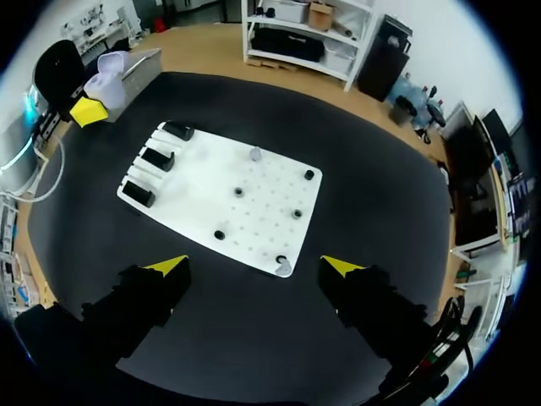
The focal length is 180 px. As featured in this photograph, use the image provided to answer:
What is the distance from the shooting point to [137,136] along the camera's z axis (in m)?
0.280

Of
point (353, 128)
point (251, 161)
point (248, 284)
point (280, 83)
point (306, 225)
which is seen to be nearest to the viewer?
point (248, 284)

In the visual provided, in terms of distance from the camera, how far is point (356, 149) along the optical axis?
28.1 cm

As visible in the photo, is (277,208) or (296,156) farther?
(296,156)

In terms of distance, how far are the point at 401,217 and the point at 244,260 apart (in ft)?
0.885

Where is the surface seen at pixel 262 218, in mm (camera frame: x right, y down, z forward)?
(3, 27, 227)

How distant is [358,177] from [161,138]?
34.1cm

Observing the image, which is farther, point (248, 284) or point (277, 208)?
point (277, 208)

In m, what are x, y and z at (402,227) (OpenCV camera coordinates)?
(0.247, 0.052, 0.235)

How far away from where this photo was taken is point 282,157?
25.9 cm

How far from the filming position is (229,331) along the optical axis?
180mm

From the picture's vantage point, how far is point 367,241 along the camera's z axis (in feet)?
0.742

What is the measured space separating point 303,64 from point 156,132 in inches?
71.61

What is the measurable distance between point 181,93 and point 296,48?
1686 millimetres

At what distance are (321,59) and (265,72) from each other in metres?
0.617

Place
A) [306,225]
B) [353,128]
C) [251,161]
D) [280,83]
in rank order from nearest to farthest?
[306,225] → [251,161] → [353,128] → [280,83]

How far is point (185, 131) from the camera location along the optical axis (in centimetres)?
24.7

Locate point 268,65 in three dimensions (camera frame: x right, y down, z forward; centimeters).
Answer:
(8.9, -141.8, 154.9)

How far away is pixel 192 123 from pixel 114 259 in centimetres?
26.8

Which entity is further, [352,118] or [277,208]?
[352,118]

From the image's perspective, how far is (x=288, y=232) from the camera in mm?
223

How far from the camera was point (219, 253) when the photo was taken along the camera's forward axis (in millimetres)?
215

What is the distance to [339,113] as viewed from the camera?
12.23 inches
